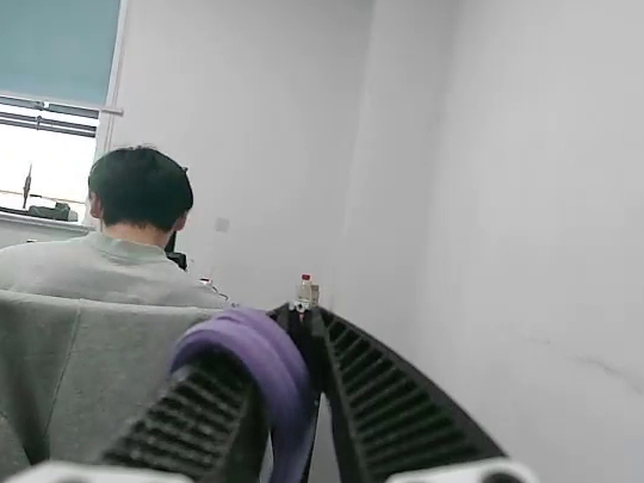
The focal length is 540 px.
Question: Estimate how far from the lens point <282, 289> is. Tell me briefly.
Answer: Around 2.16 m.

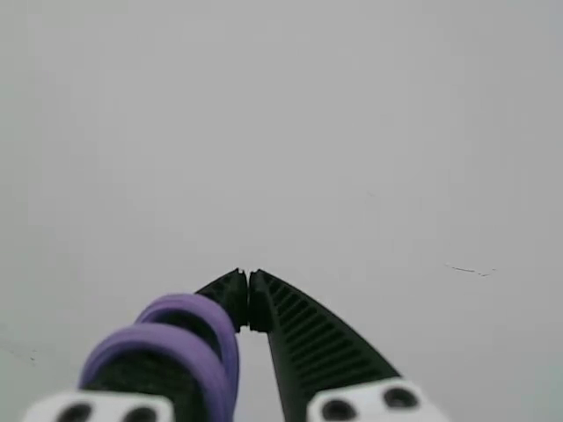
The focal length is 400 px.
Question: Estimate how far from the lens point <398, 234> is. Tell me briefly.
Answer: Around 0.37 m.

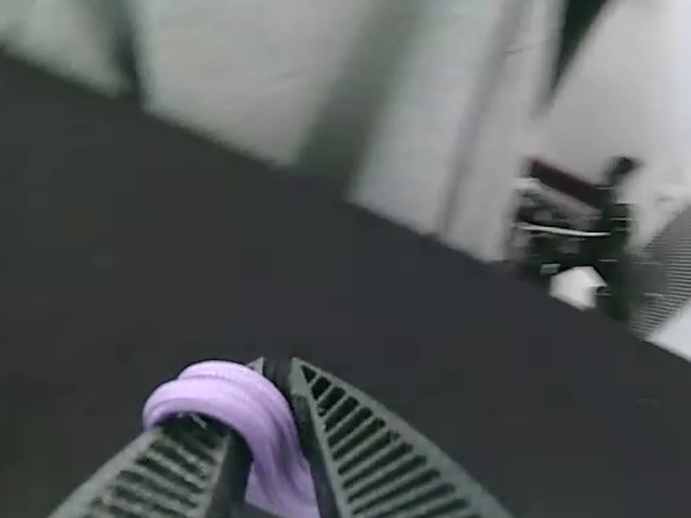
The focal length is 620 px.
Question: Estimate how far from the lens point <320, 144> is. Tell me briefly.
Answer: Around 0.65 m.

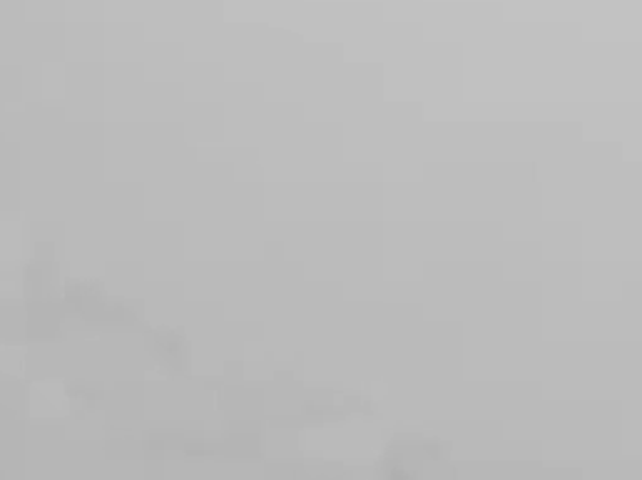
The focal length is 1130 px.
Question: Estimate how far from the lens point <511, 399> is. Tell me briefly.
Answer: Around 0.49 m.

